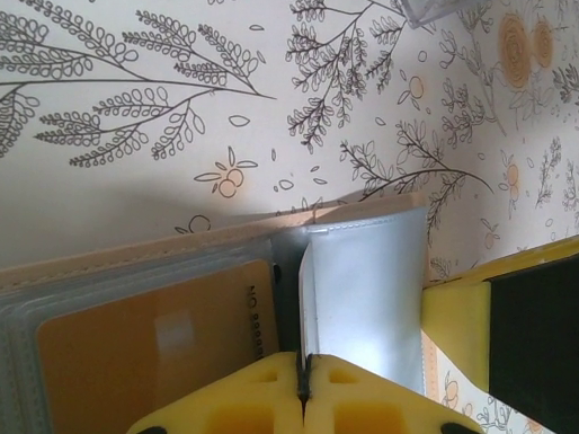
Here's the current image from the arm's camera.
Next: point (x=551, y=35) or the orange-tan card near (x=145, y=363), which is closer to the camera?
the orange-tan card near (x=145, y=363)
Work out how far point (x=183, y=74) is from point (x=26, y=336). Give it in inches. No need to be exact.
approximately 3in
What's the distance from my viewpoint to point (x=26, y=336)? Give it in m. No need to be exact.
approximately 0.08m
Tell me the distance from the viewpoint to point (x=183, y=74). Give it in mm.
approximately 109mm
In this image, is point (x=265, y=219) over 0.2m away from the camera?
nope
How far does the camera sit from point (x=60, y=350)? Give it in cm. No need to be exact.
approximately 8cm
